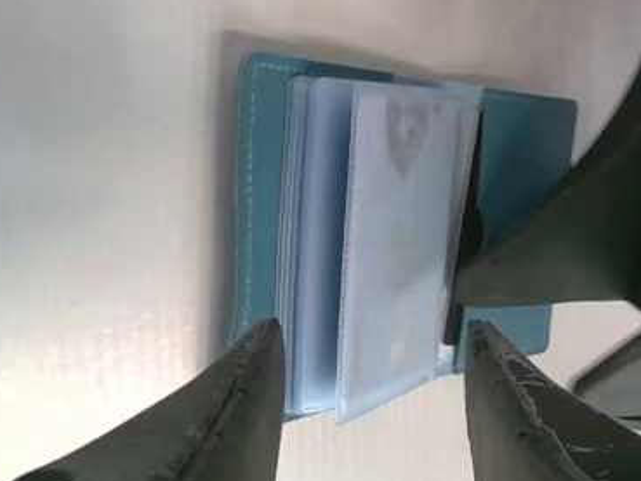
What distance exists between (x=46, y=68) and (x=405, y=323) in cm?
12.6

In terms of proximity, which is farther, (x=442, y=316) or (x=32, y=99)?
(x=442, y=316)

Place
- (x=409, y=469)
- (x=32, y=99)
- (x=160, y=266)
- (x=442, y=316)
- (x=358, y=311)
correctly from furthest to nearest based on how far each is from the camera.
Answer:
(x=409, y=469) > (x=442, y=316) > (x=358, y=311) > (x=160, y=266) > (x=32, y=99)

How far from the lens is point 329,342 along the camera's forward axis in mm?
216

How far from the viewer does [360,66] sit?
0.740ft

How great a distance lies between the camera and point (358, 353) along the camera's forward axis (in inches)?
8.62

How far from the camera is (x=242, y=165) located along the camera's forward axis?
19.9cm

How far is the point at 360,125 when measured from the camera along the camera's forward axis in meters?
0.201

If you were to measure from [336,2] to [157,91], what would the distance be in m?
0.063

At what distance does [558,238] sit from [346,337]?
9.5 cm

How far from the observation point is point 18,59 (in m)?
0.163

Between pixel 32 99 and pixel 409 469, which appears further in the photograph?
pixel 409 469

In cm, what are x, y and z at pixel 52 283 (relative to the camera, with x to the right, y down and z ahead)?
(-6.1, 1.0, 17.6)

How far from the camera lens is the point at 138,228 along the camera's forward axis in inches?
7.37

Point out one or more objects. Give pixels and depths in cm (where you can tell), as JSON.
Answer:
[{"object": "clear pockets", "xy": [318, 242]}, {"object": "pale card", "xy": [402, 216], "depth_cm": 22.2}]

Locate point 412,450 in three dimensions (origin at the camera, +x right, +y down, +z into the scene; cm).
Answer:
(3.4, 7.7, 27.2)

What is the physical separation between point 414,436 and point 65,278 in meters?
0.147

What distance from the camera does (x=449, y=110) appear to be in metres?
0.232
